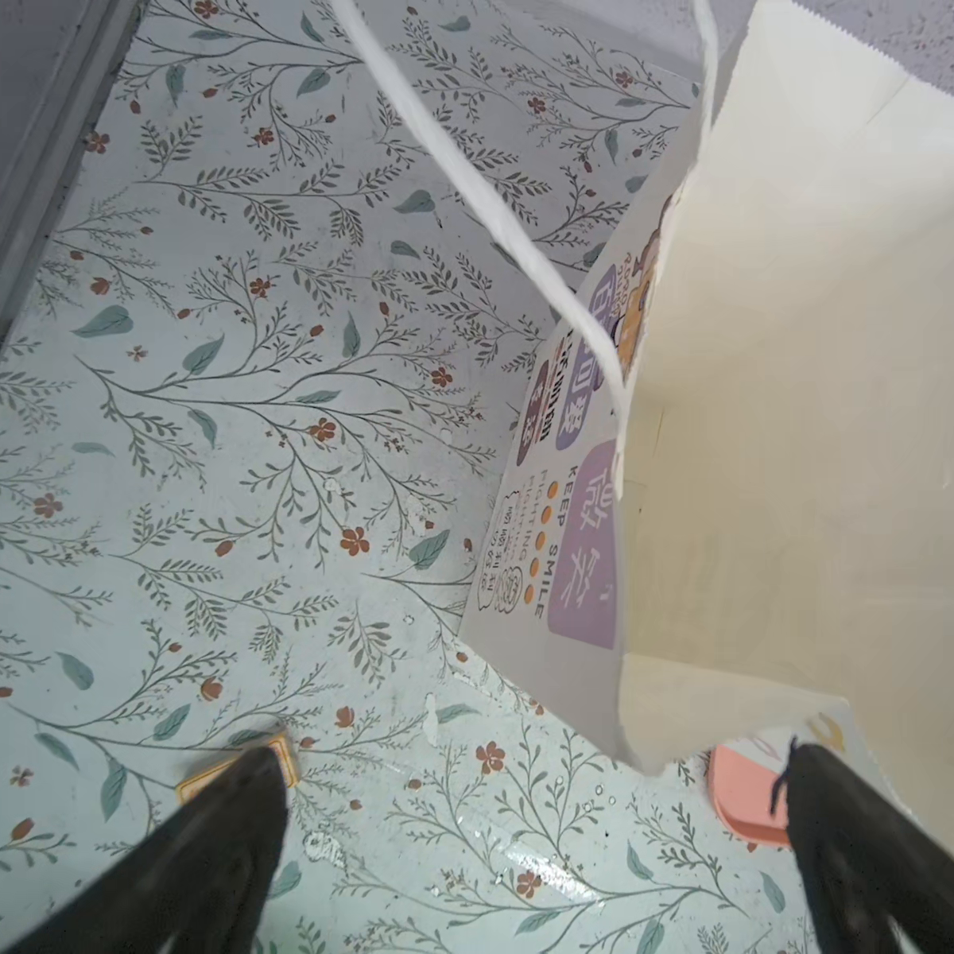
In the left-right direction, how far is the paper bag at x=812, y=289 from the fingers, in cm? Around 13.4 cm right.
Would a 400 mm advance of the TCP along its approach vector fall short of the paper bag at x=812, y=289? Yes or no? no
